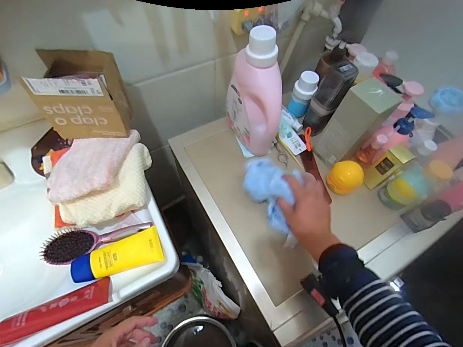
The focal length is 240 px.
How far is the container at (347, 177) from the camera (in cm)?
56.7
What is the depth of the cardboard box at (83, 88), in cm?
53.9
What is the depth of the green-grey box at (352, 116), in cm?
55.0
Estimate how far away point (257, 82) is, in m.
0.492
